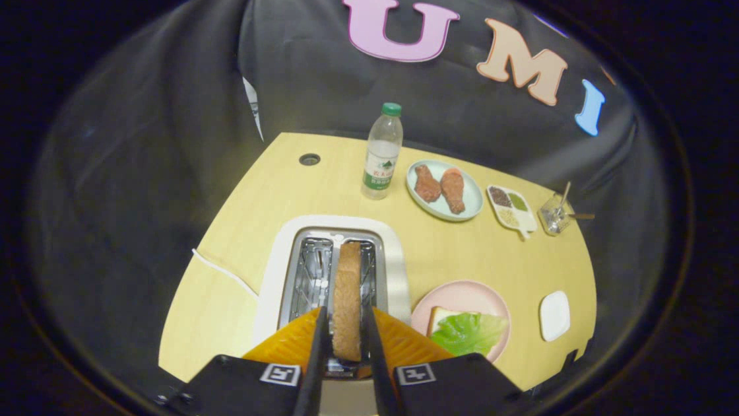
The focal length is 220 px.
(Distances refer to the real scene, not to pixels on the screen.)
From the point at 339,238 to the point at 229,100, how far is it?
0.695m

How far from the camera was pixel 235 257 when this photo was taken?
325 mm

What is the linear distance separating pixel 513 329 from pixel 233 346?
502 mm

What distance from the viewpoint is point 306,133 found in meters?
0.772

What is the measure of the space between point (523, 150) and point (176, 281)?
134.0 centimetres

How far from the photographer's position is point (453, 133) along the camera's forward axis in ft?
2.322

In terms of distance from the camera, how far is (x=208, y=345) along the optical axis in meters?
0.198

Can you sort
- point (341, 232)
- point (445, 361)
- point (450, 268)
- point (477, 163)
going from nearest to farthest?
point (445, 361)
point (341, 232)
point (450, 268)
point (477, 163)

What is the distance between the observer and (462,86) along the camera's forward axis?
0.555m

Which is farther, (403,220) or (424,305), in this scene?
(403,220)

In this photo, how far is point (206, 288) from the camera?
10.76 inches

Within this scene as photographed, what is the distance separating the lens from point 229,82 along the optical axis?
47.5cm

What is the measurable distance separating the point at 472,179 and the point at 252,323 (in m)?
0.637

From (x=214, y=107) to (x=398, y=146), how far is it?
0.584m

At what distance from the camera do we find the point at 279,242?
18.4cm

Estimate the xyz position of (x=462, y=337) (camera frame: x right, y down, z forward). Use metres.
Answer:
(0.150, 0.222, 0.253)

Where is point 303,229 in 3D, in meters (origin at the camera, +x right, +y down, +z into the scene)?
(-0.064, 0.023, 0.200)

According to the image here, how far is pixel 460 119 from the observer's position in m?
0.658

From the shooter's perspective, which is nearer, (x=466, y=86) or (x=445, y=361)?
(x=445, y=361)

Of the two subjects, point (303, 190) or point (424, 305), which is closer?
point (424, 305)

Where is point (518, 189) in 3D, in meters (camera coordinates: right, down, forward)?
(0.539, -0.090, 0.646)

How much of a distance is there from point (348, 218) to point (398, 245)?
5.8 cm

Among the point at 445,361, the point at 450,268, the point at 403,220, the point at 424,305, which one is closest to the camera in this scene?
the point at 445,361
